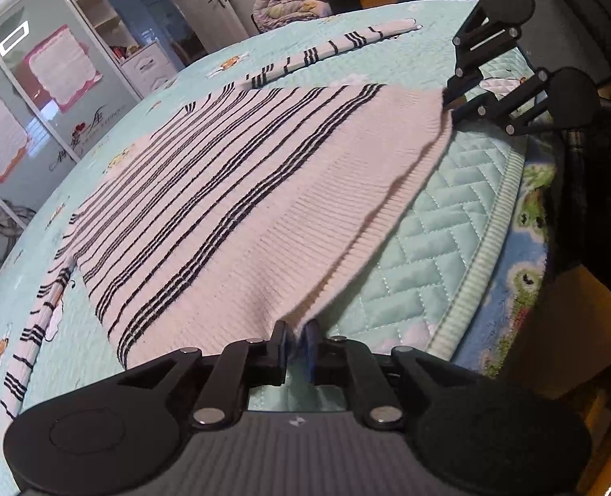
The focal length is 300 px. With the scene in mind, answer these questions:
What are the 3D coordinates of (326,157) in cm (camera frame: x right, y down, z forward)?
(1.7, -7.3, 23.4)

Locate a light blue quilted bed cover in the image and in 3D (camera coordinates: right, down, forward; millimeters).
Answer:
[423, 256], at (65, 5, 157)

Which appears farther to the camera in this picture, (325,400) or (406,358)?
(325,400)

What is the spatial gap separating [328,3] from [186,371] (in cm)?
166.1

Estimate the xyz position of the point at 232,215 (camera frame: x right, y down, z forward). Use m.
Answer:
(-0.056, -0.026, 0.228)

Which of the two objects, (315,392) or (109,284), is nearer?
(315,392)

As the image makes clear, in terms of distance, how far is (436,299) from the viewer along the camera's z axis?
14.2cm

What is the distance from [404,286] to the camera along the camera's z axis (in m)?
0.151

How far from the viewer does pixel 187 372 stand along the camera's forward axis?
0.262ft

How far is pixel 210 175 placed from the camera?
11.81 inches

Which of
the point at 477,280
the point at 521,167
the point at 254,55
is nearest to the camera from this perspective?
the point at 477,280

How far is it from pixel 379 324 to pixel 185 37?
397.7 cm

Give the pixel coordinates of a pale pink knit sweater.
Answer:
[237, 207]

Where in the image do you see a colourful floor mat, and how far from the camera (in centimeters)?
(532, 207), 14.6 centimeters

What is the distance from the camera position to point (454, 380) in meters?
0.073

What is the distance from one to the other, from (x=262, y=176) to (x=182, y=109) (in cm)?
47.9

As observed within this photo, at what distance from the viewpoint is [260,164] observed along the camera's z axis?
26.8cm

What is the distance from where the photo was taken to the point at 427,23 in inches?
17.22

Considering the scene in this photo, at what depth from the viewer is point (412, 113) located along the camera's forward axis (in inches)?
9.15

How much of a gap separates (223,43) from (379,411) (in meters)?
3.353
